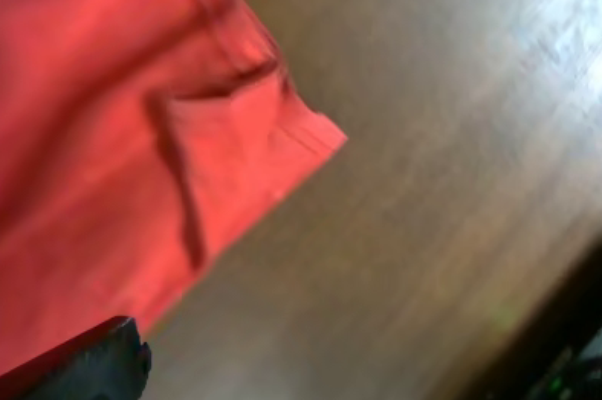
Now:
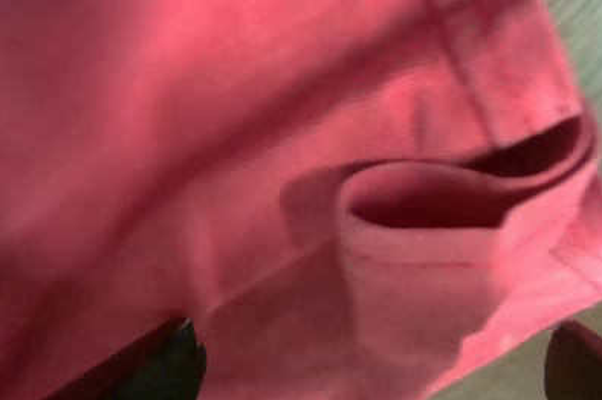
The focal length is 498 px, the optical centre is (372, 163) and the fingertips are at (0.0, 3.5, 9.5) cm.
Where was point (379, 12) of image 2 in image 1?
[179, 14]
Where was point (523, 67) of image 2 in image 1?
[241, 36]
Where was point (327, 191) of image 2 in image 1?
[163, 99]
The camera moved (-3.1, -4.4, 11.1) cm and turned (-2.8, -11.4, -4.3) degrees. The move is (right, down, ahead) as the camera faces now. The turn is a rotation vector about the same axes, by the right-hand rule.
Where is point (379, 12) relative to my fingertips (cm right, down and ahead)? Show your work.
In image 1: (179, 14)
Lens distortion: small
With the camera's turn undone = (179, 14) rotated by (2.8, 11.4, 4.3) degrees = (296, -14)
Parallax in x = 296 − 379 = -83 px
Pixels from centre = 296 − 372 = -76 px
Depth = (focal length × move right − pixels from centre × move ahead) ÷ parallax = (498 × (-3.1) − (-76) × 11.1) ÷ (-83) = (-1543.8 − (-843.6)) ÷ (-83) = -700.2 ÷ (-83) = 8.4 cm
Right of the camera = (x − centre x) × depth ÷ focal length = (379 − 372) × 8.4 ÷ 498 = 0.1 cm
Down from the camera = (y − centre y) × depth ÷ focal length = (12 − 163) × 8.4 ÷ 498 = -2.5 cm
From the fingertips = (right, down, depth) − fingertips = (0.1, -2.5, 8.4) − (0.0, 3.5, 9.5) = (0.1, -6.0, -1.1) cm
Between the fingers? no
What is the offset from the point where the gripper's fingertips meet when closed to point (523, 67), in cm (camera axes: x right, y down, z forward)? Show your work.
In image 1: (241, 36)
Lens distortion: small
With the camera's turn undone = (241, 36) rotated by (2.8, 11.4, 4.3) degrees = (352, 8)
Parallax in x = 352 − 523 = -171 px
Pixels from centre = 352 − 372 = -20 px
Depth = (focal length × move right − pixels from centre × move ahead) ÷ parallax = (498 × (-3.1) − (-20) × 11.1) ÷ (-171) = (-1543.8 − (-222)) ÷ (-171) = -1321.8 ÷ (-171) = 7.7 cm
Right of the camera = (x − centre x) × depth ÷ focal length = (523 − 372) × 7.7 ÷ 498 = 2.3 cm
Down from the camera = (y − centre y) × depth ÷ focal length = (67 − 163) × 7.7 ÷ 498 = -1.5 cm
From the fingertips = (right, down, depth) − fingertips = (2.3, -1.5, 7.7) − (0.0, 3.5, 9.5) = (2.3, -5.0, -1.8) cm
Between the fingers? no
